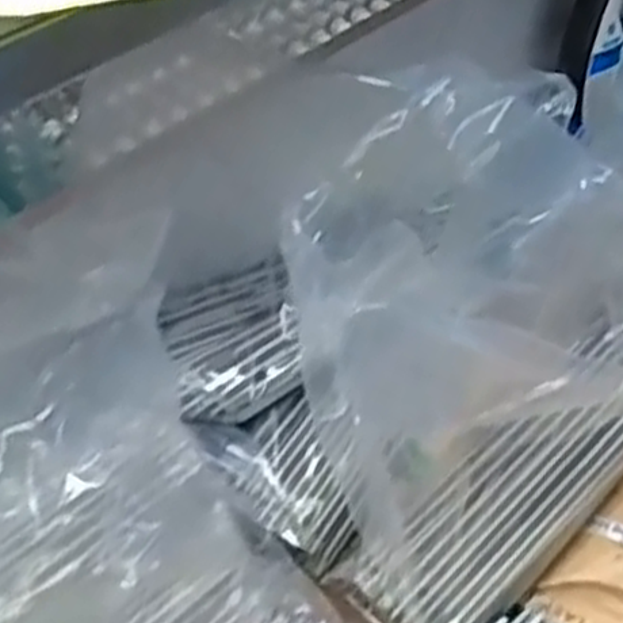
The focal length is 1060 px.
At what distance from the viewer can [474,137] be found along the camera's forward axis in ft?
2.035

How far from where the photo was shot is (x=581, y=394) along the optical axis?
2.142ft

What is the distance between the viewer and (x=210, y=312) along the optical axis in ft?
2.469

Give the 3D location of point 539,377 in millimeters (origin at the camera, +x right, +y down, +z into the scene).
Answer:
(136, 39, 628)

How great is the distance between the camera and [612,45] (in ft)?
3.216

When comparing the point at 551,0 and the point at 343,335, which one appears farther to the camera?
the point at 551,0

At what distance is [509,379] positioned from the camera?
0.627m

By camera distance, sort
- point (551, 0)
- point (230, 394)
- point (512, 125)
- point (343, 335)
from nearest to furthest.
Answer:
point (343, 335)
point (512, 125)
point (230, 394)
point (551, 0)

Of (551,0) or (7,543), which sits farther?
(551,0)

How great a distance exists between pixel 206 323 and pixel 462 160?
217mm

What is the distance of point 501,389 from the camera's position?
62.9cm

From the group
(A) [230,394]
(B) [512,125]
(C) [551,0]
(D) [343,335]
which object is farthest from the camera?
(C) [551,0]

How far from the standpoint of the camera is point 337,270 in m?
0.542

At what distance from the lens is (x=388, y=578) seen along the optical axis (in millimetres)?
646

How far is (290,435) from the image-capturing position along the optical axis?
2.376 feet

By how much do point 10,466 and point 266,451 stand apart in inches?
6.94

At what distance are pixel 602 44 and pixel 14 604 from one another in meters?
0.711

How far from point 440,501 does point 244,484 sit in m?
0.125

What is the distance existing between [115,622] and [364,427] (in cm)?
18.9

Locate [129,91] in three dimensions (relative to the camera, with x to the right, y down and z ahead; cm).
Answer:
(-15.8, -19.2, 92.9)

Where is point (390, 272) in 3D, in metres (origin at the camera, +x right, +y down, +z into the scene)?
(0.042, -0.020, 0.553)

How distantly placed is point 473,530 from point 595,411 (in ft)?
0.360

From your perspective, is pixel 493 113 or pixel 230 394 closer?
pixel 493 113
